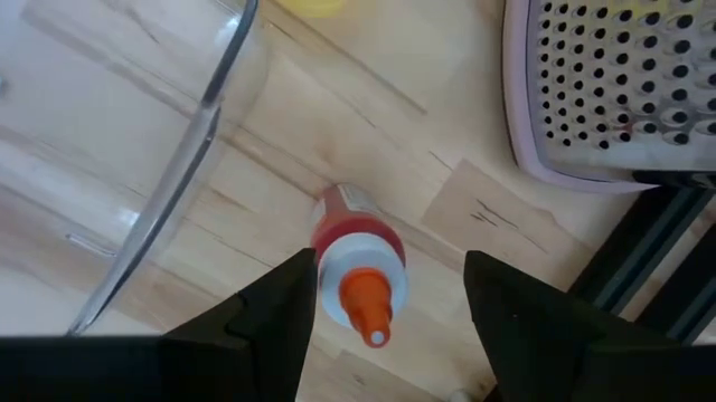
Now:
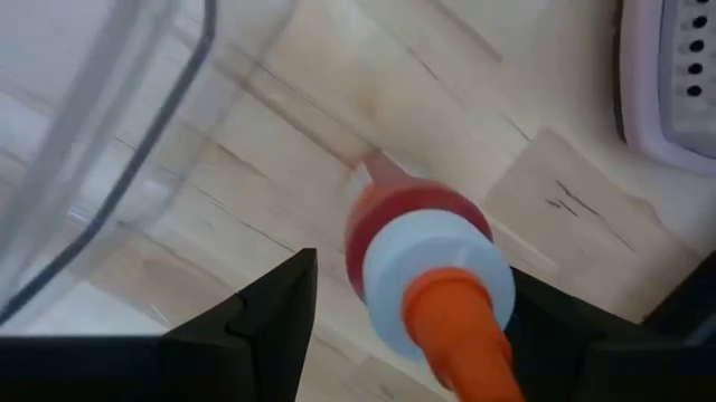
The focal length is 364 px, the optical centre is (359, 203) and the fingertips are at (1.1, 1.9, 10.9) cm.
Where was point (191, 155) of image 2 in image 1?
[192, 199]
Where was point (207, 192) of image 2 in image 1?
[203, 226]
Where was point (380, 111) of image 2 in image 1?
[336, 155]
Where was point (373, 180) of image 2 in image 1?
[326, 212]
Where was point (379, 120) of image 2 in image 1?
[336, 161]
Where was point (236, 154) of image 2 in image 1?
[226, 195]
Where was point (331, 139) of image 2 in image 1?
[299, 178]
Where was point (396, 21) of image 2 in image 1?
[344, 89]
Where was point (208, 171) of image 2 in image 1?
[204, 210]
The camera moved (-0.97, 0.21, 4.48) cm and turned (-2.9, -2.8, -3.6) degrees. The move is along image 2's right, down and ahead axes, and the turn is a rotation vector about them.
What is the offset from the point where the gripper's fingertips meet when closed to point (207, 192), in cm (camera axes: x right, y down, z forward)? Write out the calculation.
In image 1: (203, 226)
Lens distortion: small
Corrected for the turn = (203, 226) rotated by (2.9, 2.8, 3.6) degrees = (223, 198)
Parallax in x = 223 - 207 = 16 px
Pixels from centre = 223 - 359 = -136 px
Depth = (focal length * move right - pixels from centre * move ahead) / parallax = (364 * (-0.97) - (-136) * 4.48) / 16 = (-353.08 - (-609.28)) / 16 = 256.2 / 16 = 16.0 cm
Right of the camera = (x - centre x) * depth / focal length = (207 - 359) * 16.0 / 364 = -6.7 cm
Down from the camera = (y - centre y) * depth / focal length = (192 - 203) * 16.0 / 364 = -0.5 cm
Offset = (right, down, depth) - fingertips = (-6.7, -0.5, 16.0) - (1.1, 1.9, 10.9) = (-7.8, -2.4, 5.1) cm
Between the fingers? no
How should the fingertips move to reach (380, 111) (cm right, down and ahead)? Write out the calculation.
In image 1: (336, 155)
Lens distortion: small
Corrected for the turn = (336, 155) rotated by (2.9, 2.8, 3.6) degrees = (357, 135)
Parallax in y = 135 - 111 = 24 px
Pixels from centre = 135 - 203 = -68 px
Depth = (focal length * move down - pixels from centre * move ahead) / parallax = (364 * 0.21 - (-68) * 4.48) / 24 = (76.44 - (-304.64)) / 24 = 381.08 / 24 = 15.9 cm
Right of the camera = (x - centre x) * depth / focal length = (380 - 359) * 15.9 / 364 = 0.9 cm
Down from the camera = (y - centre y) * depth / focal length = (111 - 203) * 15.9 / 364 = -4.0 cm
Offset = (right, down, depth) - fingertips = (0.9, -4.0, 15.9) - (1.1, 1.9, 10.9) = (-0.2, -5.9, 5.0) cm
Between the fingers? no
